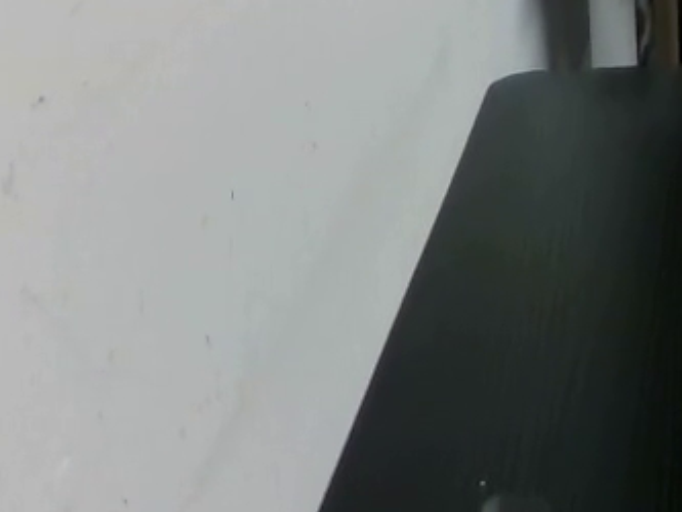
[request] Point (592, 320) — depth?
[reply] 53.4cm
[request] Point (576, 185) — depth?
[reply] 64.7cm
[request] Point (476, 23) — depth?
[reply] 73.1cm
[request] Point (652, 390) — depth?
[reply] 48.3cm
